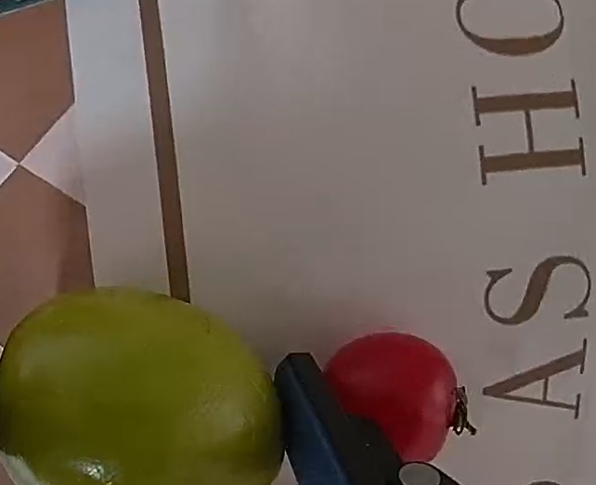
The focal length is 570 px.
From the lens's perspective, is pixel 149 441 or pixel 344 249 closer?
pixel 149 441

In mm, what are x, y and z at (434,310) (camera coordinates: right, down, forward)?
(33, 16, 134)

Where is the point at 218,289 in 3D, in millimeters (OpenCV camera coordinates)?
(-19, 11, 137)

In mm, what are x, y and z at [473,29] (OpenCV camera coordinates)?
(44, -48, 125)

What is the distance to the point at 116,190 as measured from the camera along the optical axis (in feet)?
0.444

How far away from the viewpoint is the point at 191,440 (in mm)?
96

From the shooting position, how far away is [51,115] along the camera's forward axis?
13.4 cm

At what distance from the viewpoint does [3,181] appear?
0.450 feet

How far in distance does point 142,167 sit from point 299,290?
4.8 centimetres

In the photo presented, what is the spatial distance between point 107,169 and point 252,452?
0.077 m

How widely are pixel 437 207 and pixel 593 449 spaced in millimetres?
81

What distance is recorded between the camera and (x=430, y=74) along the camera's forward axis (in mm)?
127

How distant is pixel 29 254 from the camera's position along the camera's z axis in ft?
0.456

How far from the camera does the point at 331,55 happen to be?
0.128 metres

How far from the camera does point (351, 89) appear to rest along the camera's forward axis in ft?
0.423

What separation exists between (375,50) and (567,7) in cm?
5.2

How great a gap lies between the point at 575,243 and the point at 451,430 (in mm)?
54

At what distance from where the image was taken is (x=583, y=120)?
0.126 metres

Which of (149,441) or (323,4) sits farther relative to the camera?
(323,4)

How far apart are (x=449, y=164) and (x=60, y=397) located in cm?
9.6

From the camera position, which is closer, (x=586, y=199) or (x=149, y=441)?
(x=149, y=441)
